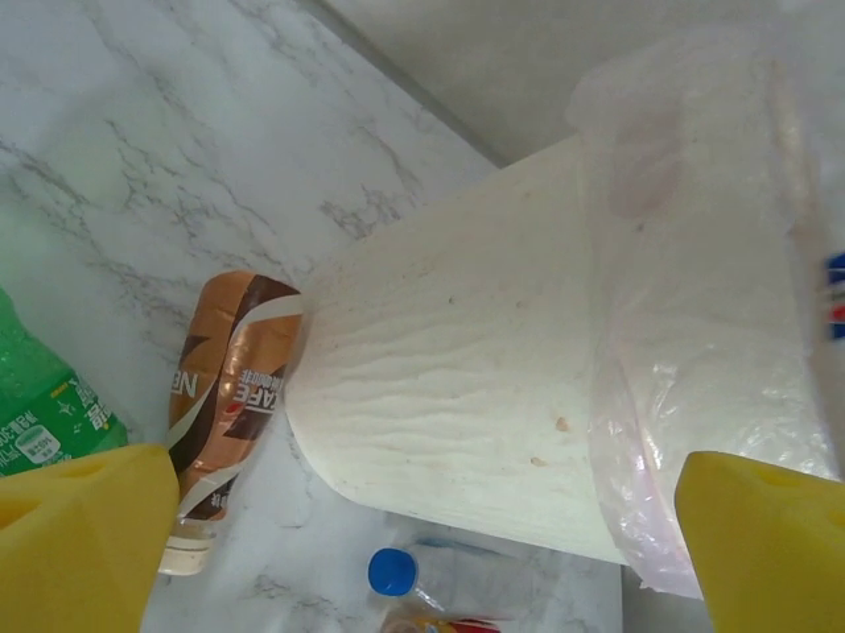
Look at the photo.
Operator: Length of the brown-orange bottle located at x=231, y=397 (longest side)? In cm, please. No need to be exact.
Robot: 16 cm
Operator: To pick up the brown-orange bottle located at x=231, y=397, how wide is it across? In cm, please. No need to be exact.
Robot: 5 cm
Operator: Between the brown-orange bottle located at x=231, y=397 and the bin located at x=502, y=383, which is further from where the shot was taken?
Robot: the brown-orange bottle
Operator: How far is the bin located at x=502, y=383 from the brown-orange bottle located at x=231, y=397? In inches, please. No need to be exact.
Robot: 6 in
